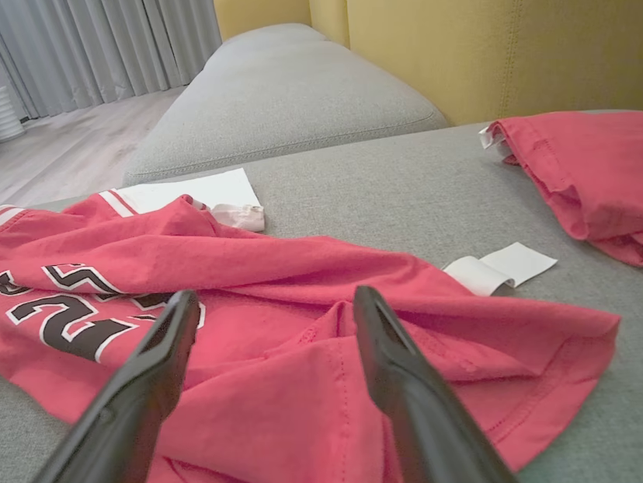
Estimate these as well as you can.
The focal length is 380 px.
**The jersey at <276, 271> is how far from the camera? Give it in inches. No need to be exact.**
8 in

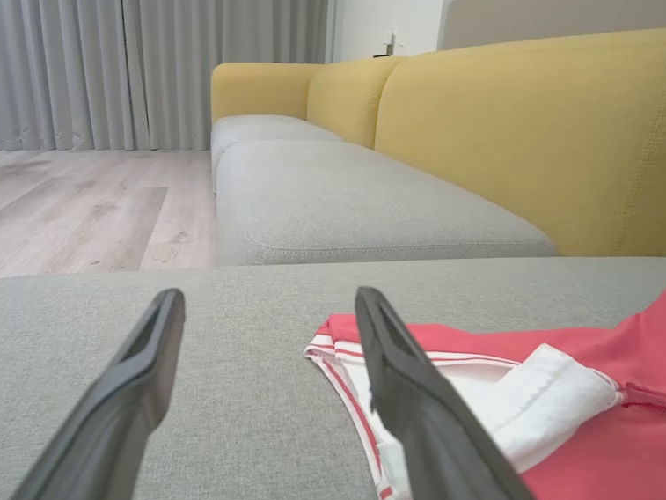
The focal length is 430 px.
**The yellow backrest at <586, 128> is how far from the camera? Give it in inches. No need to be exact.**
31 in

